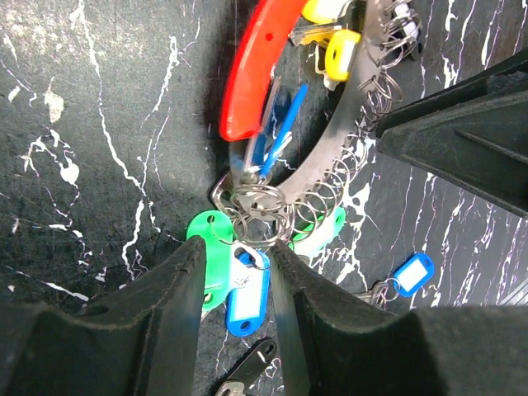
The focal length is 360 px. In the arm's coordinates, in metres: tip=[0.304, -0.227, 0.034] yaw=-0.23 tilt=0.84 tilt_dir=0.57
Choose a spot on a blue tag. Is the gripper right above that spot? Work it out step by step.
Blue tag: pixel (414, 272)
Going straight down, the gripper lands at: (218, 233)
Gap right in the image: about 0.190 m
Gap up in the image: about -0.082 m
Image right, in the arm's axes = (cos(yaw), sin(yaw)) = (cos(-0.23), sin(-0.23)) = (0.974, -0.228)
Image up, in the arm's axes = (-sin(yaw), cos(yaw)) = (0.228, 0.974)
Move = gap right * image right + gap up * image up = 0.190 * (0.974, -0.228) + (-0.082) * (0.228, 0.974) = (0.166, -0.123) m
Goal = tip + move = (0.304, -0.227) + (0.166, -0.123) = (0.470, -0.350) m
Distance to move = sqrt(0.166^2 + (-0.123)^2) = 0.207 m
Lined up (within 0.02 m)? 0.207 >= 0.02, so no
